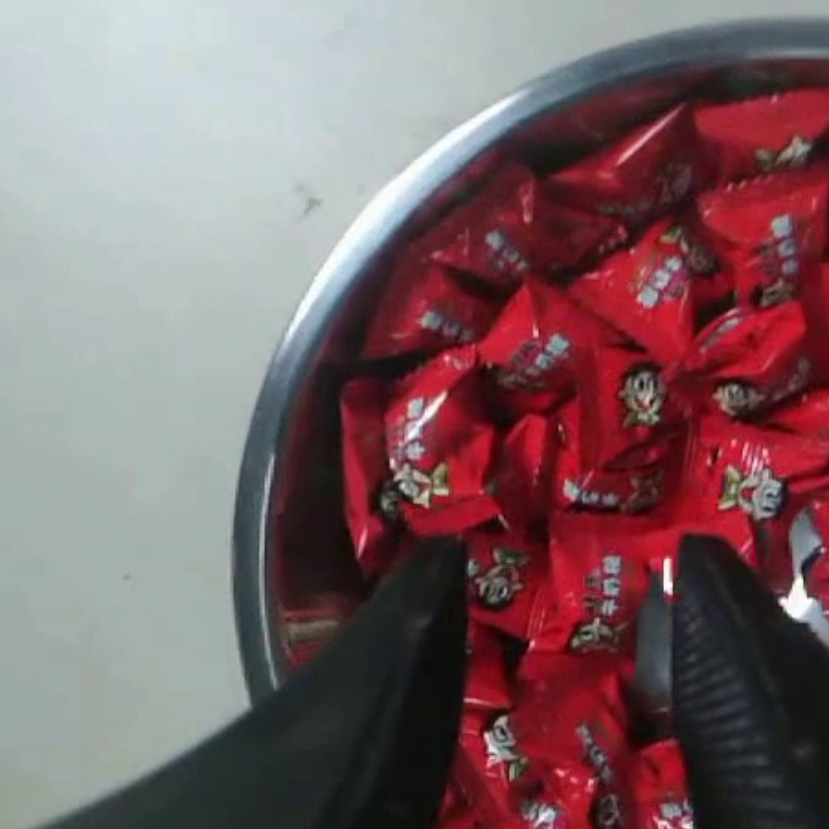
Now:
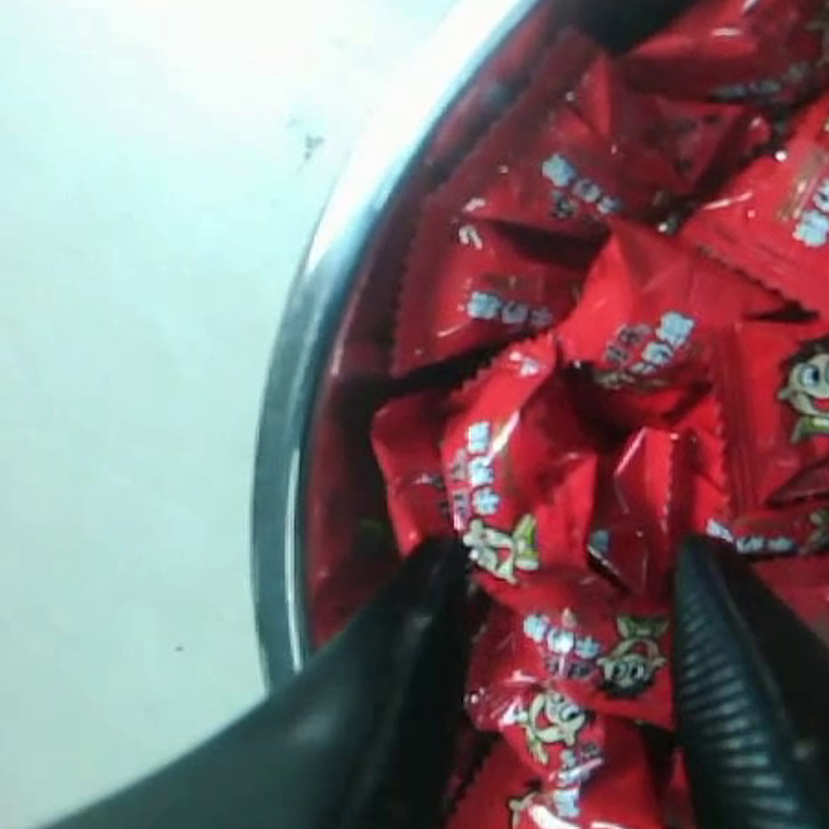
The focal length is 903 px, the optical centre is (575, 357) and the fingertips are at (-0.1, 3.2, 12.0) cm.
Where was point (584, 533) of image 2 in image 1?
[481, 481]
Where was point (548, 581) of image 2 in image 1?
[452, 510]
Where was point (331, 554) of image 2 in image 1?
[294, 485]
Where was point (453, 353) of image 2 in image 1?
[405, 350]
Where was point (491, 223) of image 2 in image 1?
[446, 267]
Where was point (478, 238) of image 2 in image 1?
[435, 276]
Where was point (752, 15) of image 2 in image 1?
[622, 168]
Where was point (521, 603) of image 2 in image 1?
[428, 529]
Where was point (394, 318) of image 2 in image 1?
[370, 322]
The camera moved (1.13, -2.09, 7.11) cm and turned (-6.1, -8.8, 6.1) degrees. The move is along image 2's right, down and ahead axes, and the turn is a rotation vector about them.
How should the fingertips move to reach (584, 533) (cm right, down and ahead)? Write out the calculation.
In image 1: (481, 481)
Lens distortion: small
Corrected for the turn = (481, 481) rotated by (6.1, 8.8, -6.1) degrees = (629, 386)
Shift in y = 386 − 533 = -147 px
Pixels from centre = 386 − 357 = 29 px
Depth = (focal length × move down − pixels from centre × move ahead) / shift = (903 × (-2.09) − 29 × 7.11) / (-147) = (-1887.27 − 206.19) / (-147) = -2093.46 / (-147) = 14.2 cm
Right of the camera = (x − centre x) × depth / focal length = (584 − 575) × 14.2 / 903 = 0.1 cm
Down from the camera = (y − centre y) × depth / focal length = (533 − 357) × 14.2 / 903 = 2.8 cm
Offset = (right, down, depth) − fingertips = (0.1, 2.8, 14.2) − (-0.1, 3.2, 12.0) = (0.2, -0.4, 2.2) cm
Would the fingertips close on that exact spot? no
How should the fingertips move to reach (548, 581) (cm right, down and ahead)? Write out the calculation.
In image 1: (452, 510)
Lens distortion: small
Corrected for the turn = (452, 510) rotated by (6.1, 8.8, -6.1) degrees = (603, 416)
Shift in y = 416 − 581 = -165 px
Pixels from centre = 416 − 357 = 59 px
Depth = (focal length × move down − pixels from centre × move ahead) / shift = (903 × (-2.09) − 59 × 7.11) / (-165) = (-1887.27 − 419.49) / (-165) = -2306.76 / (-165) = 14.0 cm
Right of the camera = (x − centre x) × depth / focal length = (548 − 575) × 14.0 / 903 = -0.4 cm
Down from the camera = (y − centre y) × depth / focal length = (581 − 357) × 14.0 / 903 = 3.5 cm
Offset = (right, down, depth) − fingertips = (-0.4, 3.5, 14.0) − (-0.1, 3.2, 12.0) = (-0.3, 0.3, 2.0) cm
Would the fingertips close on that exact spot? no
